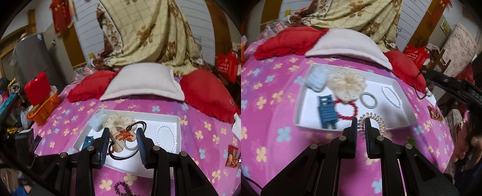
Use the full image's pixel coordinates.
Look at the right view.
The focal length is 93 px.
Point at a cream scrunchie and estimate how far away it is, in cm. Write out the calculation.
Pixel: (346, 83)
Edge pixels: (327, 75), (361, 93)
Size in pixels = √((361 - 327)² + (93 - 75)²) = 38 px
True size ≈ 10.5 cm
Distance = focal length × true size / size in pixels = 93 × 10.5 / 38 = 25.7 cm
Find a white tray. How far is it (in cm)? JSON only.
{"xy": [404, 96], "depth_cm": 32.8}
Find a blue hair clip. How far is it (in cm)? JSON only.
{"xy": [327, 111], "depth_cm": 15.9}
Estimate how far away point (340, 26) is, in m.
0.60
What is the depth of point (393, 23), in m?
0.70
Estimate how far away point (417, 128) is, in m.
0.28
